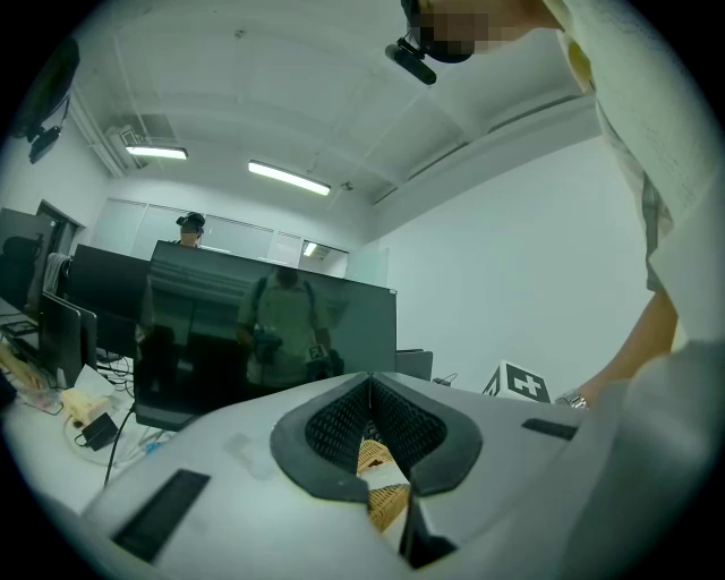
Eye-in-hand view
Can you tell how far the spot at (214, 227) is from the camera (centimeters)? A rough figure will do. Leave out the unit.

209

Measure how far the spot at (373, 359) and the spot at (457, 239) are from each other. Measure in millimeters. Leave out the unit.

1757

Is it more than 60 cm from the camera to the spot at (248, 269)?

no

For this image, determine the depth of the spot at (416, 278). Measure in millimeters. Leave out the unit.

2071

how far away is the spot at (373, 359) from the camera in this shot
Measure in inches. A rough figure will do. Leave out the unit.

17

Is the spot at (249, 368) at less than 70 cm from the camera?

yes

